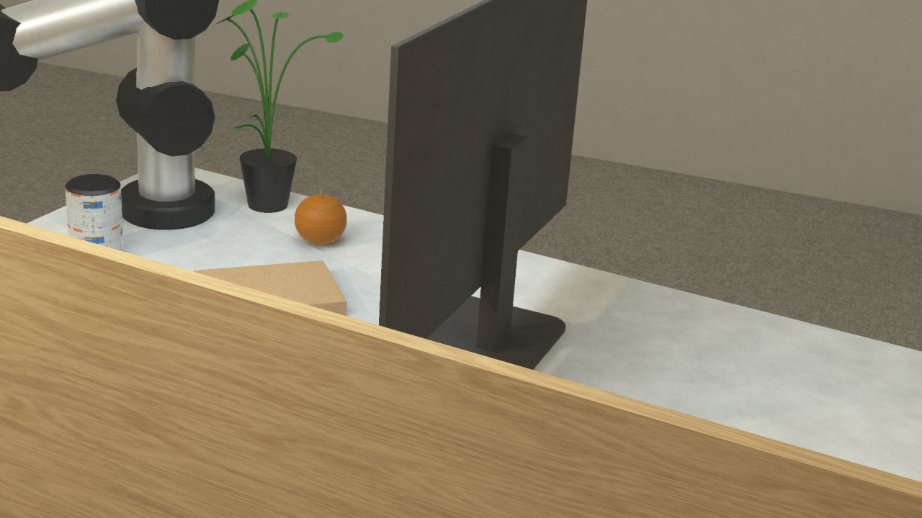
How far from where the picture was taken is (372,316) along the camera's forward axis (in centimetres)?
180.4

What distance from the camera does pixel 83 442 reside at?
1.292 m

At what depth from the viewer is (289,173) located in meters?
2.090

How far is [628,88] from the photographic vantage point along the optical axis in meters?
4.768

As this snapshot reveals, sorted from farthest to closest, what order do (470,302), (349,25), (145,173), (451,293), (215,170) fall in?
(349,25)
(215,170)
(145,173)
(470,302)
(451,293)

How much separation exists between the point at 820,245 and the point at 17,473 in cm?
334.1

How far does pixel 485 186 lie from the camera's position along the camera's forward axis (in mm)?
1628

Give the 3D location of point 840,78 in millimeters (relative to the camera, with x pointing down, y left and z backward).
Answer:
(-598, -1256, -4517)

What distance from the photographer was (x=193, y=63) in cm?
198.0

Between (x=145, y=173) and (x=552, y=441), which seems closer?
(x=552, y=441)

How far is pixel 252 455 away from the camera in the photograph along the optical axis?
1199mm

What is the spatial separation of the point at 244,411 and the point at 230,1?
13.706 ft

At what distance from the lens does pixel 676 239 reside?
426.3cm

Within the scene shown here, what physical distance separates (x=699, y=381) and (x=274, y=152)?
0.796 meters

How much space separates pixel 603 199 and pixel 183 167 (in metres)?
2.667

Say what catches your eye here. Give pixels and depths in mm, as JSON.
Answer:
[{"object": "can", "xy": [95, 210], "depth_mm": 1857}]

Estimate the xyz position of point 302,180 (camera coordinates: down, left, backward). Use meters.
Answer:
(-0.261, 0.524, -4.521)

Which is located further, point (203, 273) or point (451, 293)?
point (203, 273)
